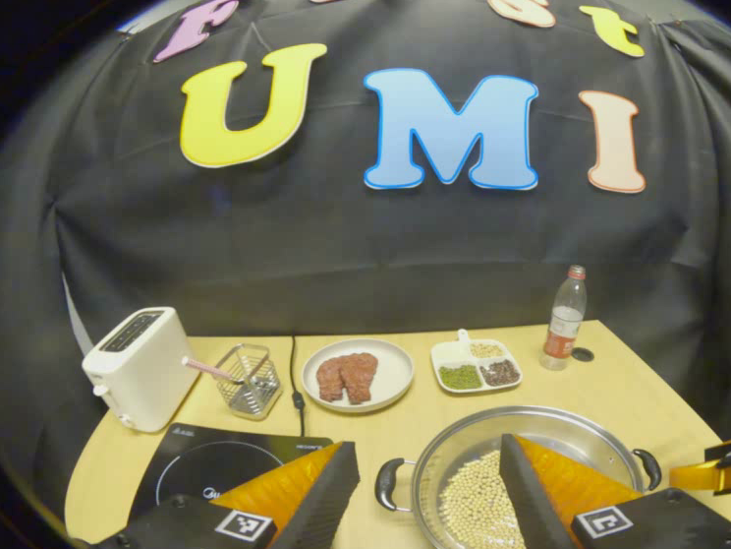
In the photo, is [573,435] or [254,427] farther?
[254,427]

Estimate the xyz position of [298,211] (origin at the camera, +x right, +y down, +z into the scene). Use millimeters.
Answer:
(-147, -155, 656)

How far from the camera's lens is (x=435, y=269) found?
68.2 cm

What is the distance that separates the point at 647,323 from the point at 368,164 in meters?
0.926

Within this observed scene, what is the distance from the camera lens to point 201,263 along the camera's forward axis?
71.4 centimetres

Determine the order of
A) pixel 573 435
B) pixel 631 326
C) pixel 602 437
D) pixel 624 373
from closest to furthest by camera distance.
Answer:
1. pixel 602 437
2. pixel 573 435
3. pixel 624 373
4. pixel 631 326

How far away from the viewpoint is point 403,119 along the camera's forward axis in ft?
1.847

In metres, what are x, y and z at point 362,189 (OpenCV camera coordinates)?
(-0.012, -0.199, 0.628)

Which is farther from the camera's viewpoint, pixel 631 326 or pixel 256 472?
pixel 631 326

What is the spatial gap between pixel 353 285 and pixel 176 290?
496mm

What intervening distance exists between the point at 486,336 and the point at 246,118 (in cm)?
79.6

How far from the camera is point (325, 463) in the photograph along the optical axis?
0.117m

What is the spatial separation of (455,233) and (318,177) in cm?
31.8

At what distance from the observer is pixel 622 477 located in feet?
0.677

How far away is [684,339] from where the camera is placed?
0.582m

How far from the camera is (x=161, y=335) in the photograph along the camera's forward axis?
516 mm

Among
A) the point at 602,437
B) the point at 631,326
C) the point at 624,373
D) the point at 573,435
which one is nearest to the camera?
the point at 602,437

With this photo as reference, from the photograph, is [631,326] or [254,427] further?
[631,326]

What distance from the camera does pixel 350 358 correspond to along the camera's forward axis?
2.005ft

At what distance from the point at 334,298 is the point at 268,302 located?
16.9 centimetres

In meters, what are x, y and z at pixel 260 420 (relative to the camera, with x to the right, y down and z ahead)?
(-0.203, 0.289, 0.492)

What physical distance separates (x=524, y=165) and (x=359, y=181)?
1.146 feet

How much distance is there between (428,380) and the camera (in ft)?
1.838
